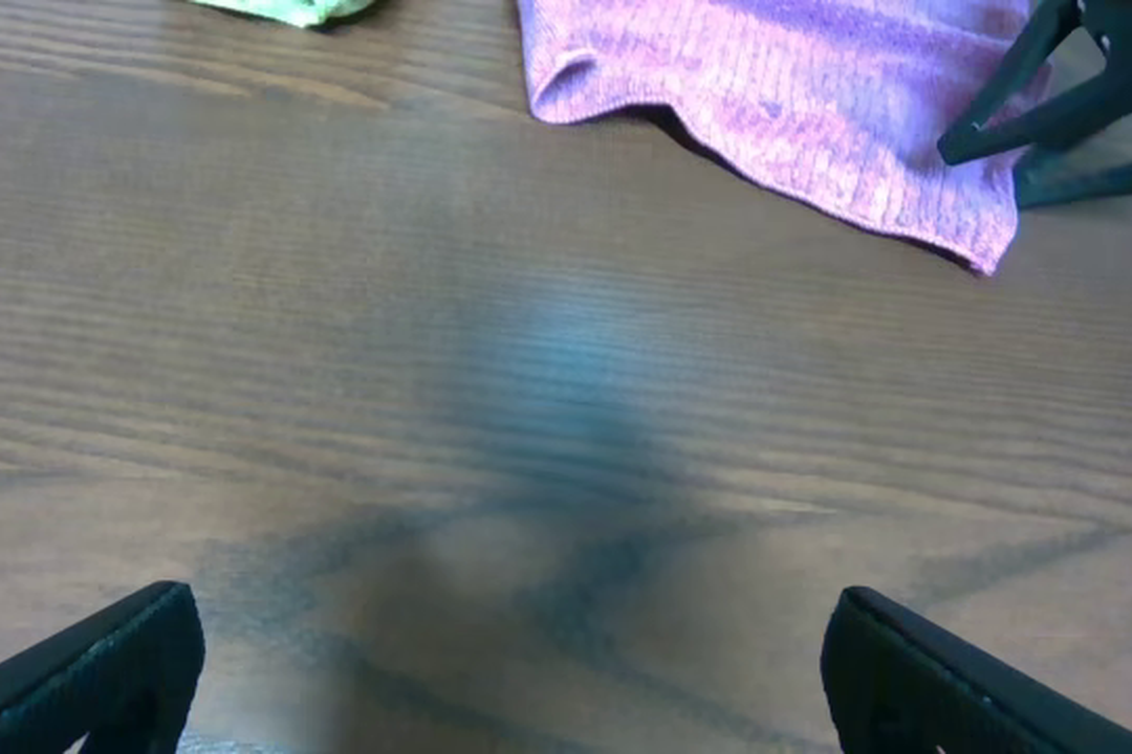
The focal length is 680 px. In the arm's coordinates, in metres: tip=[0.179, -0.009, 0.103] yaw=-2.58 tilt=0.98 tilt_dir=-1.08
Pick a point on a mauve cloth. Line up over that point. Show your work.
Mauve cloth: at (820, 86)
Going straight down, the gripper lands at: (456, 695)
Error right in the picture ~ 0.166 m
Error up in the picture ~ 0.275 m
Picture right, in the arm's axes = (cos(yaw), sin(yaw)) = (cos(-2.58), sin(-2.58)) = (-0.846, -0.533)
Picture up, in the arm's axes = (-sin(yaw), cos(yaw)) = (0.533, -0.846)
Move = error right * picture right + error up * picture up = 0.166 * (-0.846, -0.533) + 0.275 * (0.533, -0.846) = (0.006, -0.321) m
Target = tip + move = (0.179, -0.009) + (0.006, -0.321) = (0.185, -0.330) m
Length of the move = sqrt(0.006**2 + (-0.321)**2) = 0.321 m
Already lined up (within 0.02 m)? 0.321 >= 0.02, so no
